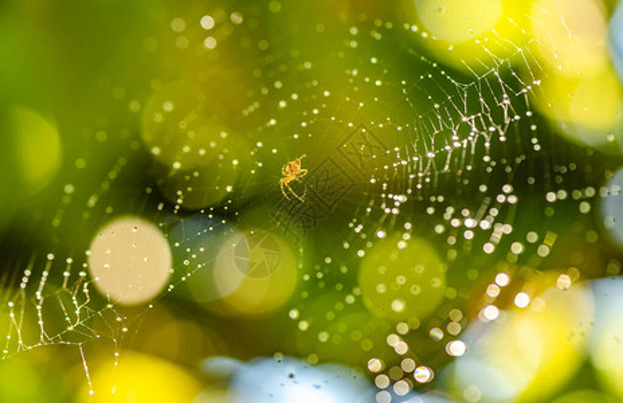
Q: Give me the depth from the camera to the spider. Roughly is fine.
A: 26 cm.
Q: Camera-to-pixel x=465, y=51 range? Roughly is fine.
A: 23 cm.
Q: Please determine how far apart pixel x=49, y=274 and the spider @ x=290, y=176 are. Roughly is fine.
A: 9 cm.
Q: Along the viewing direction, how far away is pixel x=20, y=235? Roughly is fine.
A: 22 cm.
